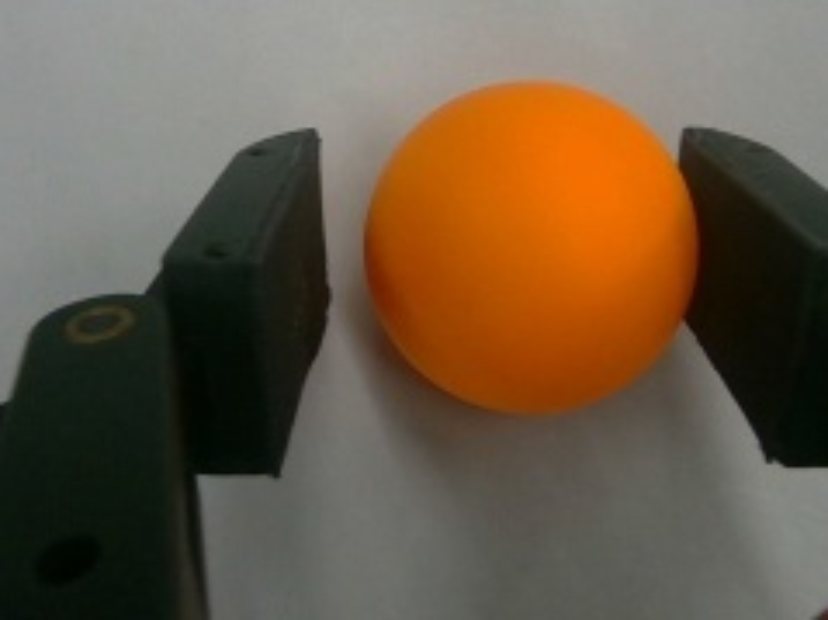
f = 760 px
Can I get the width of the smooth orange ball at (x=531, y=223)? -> Approx. 37 millimetres
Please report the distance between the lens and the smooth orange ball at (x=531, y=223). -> Approx. 77 millimetres
